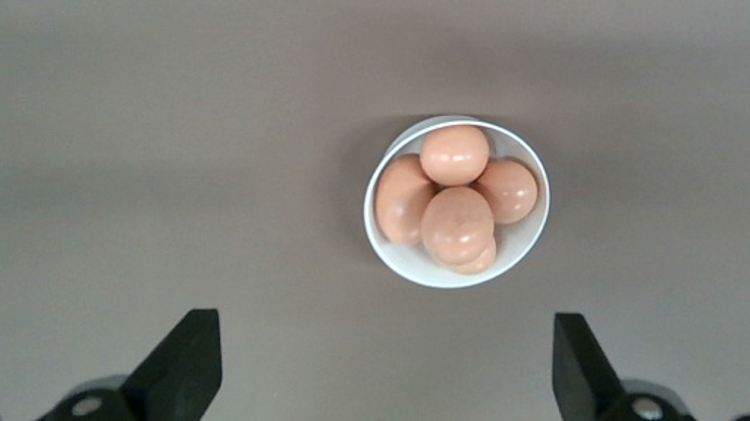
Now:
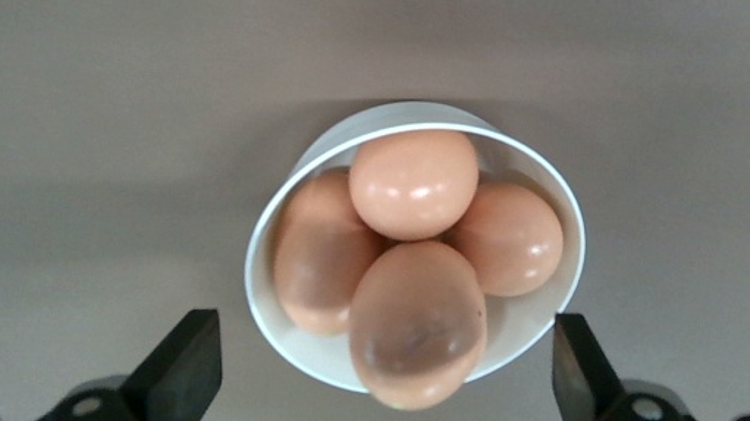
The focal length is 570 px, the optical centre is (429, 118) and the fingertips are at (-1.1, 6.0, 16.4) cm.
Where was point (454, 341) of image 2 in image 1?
[476, 231]
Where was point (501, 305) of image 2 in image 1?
[502, 233]
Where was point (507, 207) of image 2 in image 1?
[505, 171]
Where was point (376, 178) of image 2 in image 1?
[434, 151]
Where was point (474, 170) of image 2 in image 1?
[486, 149]
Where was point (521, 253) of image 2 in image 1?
[513, 194]
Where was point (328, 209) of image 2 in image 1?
[407, 174]
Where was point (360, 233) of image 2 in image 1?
[425, 186]
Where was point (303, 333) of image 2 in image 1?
[393, 244]
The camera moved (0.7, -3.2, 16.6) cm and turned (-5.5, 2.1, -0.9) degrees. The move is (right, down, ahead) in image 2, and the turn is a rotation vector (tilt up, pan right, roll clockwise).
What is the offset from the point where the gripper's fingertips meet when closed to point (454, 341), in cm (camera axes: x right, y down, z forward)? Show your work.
Match in image 1: (476, 231)
Lens distortion: small
Corrected for the turn = (476, 231) rotated by (5.5, -2.1, 0.9) degrees = (453, 175)
Disparity in y = 175 - 341 = -166 px
Pixels from centre = 175 - 118 = 57 px
Depth = (focal length * move down - pixels from centre * move ahead) / disparity = (570 * (-3.2) - 57 * 16.6) / (-166) = (-1824 - 946.2) / (-166) = -2770.2 / (-166) = 16.7 cm
Right of the camera = (x - centre x) * depth / focal length = (454 - 429) * 16.7 / 570 = 0.7 cm
Down from the camera = (y - centre y) * depth / focal length = (341 - 118) * 16.7 / 570 = 6.5 cm
From the fingertips = (right, down, depth) - fingertips = (0.7, 6.5, 16.7) - (-1.1, 6.0, 16.4) = (1.8, 0.5, 0.3) cm
Is that point where the fingertips would close? yes
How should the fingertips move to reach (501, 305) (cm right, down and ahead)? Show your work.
Match in image 1: (502, 233)
Lens distortion: small
Corrected for the turn = (502, 233) rotated by (5.5, -2.1, 0.9) degrees = (479, 178)
Disparity in y = 178 - 305 = -127 px
Pixels from centre = 178 - 118 = 60 px
Depth = (focal length * move down - pixels from centre * move ahead) / disparity = (570 * (-3.2) - 60 * 16.6) / (-127) = (-1824 - 996) / (-127) = -2820 / (-127) = 22.2 cm
Right of the camera = (x - centre x) * depth / focal length = (501 - 429) * 22.2 / 570 = 2.8 cm
Down from the camera = (y - centre y) * depth / focal length = (305 - 118) * 22.2 / 570 = 7.3 cm
From the fingertips = (right, down, depth) - fingertips = (2.8, 7.3, 22.2) - (-1.1, 6.0, 16.4) = (3.9, 1.3, 5.8) cm
Is that point where the fingertips would close? no
